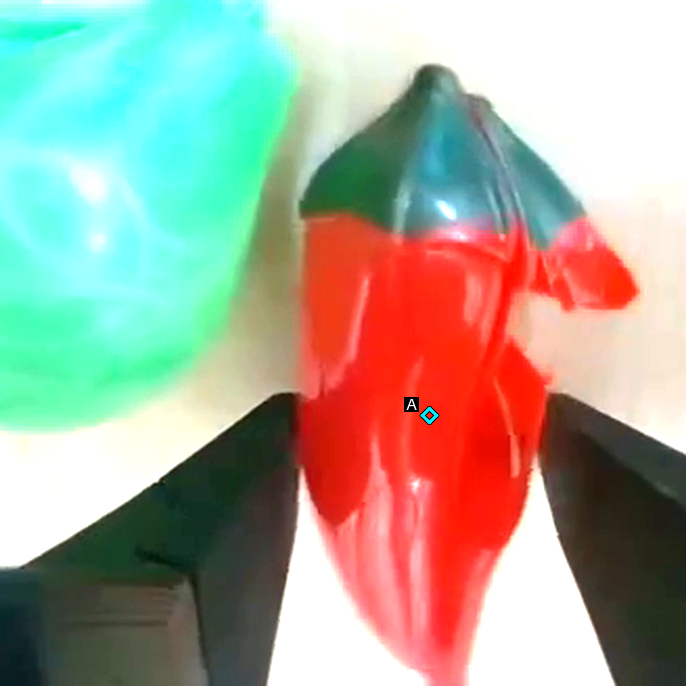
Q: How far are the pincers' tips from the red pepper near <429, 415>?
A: around 21 mm
